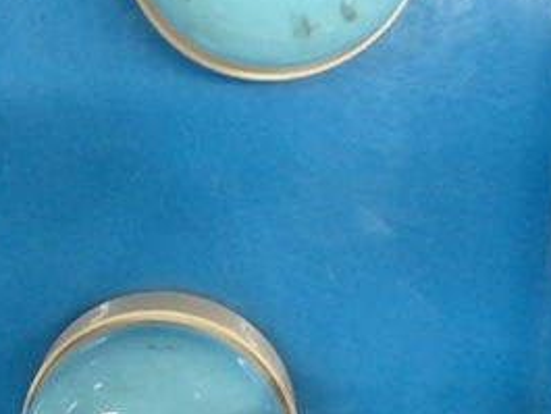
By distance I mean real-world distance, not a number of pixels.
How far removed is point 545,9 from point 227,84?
71 millimetres

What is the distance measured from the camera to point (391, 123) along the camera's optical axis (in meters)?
0.18

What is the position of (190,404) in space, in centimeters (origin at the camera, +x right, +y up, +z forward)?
(-1.7, -3.9, 16.1)

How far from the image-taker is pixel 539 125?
0.609 ft

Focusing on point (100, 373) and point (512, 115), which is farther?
point (512, 115)

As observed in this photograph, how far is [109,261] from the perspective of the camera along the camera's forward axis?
7.39 inches

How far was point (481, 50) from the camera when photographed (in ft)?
0.60

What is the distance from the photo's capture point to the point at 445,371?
196 mm

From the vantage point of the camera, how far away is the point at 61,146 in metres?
0.18

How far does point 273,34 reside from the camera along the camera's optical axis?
0.15m

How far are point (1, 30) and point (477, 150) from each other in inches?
4.38

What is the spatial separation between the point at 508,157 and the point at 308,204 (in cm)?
4.6

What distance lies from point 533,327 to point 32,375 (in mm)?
118

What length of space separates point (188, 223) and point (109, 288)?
0.080ft

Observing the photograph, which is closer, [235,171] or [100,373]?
[100,373]

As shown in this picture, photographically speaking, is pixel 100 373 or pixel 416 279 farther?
pixel 416 279

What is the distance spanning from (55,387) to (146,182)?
0.163 ft

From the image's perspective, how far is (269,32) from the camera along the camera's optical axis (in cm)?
14.6

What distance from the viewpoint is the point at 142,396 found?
6.32 inches

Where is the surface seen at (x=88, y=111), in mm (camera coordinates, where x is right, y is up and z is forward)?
(-43, 22, 180)

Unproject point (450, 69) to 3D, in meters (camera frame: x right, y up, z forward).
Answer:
(0.038, 0.031, 0.183)
